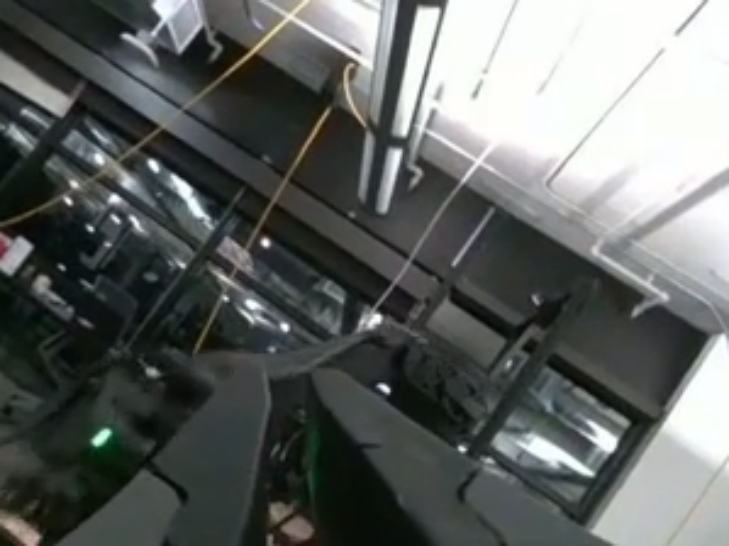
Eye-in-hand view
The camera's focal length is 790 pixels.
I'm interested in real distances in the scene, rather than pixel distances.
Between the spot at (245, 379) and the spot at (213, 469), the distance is 1.1 inches.
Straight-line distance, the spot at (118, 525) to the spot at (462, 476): 1.3 inches.
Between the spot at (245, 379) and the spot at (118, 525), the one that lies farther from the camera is the spot at (245, 379).
